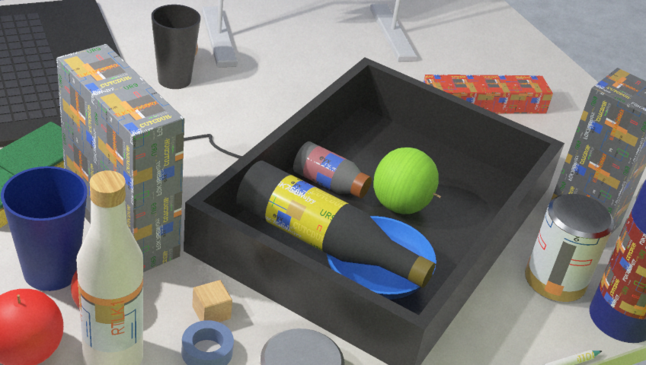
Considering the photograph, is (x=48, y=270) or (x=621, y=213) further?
(x=621, y=213)

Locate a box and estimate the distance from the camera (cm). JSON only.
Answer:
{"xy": [125, 144], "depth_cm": 94.3}

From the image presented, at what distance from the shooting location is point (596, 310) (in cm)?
107.1

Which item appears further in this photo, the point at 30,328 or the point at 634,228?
the point at 634,228

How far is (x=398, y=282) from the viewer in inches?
42.53

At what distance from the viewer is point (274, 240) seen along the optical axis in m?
1.010

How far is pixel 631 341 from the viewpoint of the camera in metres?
1.058

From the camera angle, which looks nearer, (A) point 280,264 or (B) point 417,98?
(A) point 280,264

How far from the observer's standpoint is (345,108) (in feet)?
4.261

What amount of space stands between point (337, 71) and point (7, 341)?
27.35 inches

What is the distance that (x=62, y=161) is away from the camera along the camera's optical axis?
1.142 m

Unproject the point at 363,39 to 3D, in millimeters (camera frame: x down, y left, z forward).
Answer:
(-227, -65, 1499)

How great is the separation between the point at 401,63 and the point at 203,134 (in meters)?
0.367

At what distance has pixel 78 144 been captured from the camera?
104.5cm

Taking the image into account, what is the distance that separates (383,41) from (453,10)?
0.180m

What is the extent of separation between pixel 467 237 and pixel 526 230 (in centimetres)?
8.4

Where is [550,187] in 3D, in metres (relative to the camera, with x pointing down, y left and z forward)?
(0.007, -0.304, 1.262)

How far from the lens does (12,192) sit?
3.218ft
